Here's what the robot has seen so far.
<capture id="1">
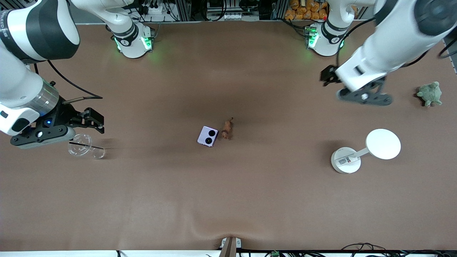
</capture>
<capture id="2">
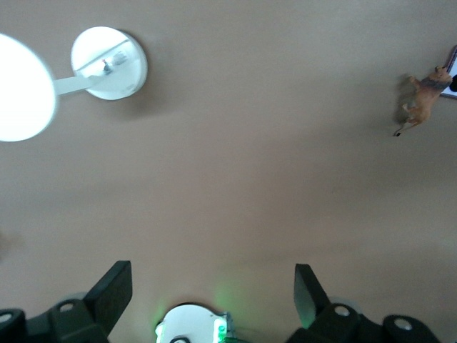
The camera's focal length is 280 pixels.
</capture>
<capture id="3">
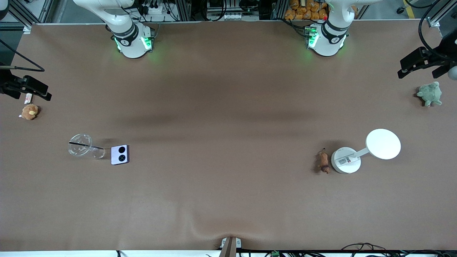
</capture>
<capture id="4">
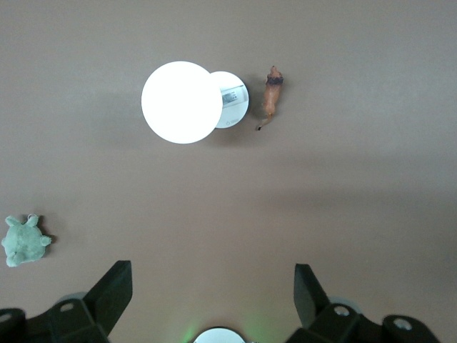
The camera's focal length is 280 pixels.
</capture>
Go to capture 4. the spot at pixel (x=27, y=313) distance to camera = 725mm
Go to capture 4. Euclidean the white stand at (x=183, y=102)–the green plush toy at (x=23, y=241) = 543mm
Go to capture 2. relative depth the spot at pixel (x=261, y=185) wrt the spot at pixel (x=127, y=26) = 111mm
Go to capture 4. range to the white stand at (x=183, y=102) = 405mm
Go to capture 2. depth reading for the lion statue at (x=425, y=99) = 471mm
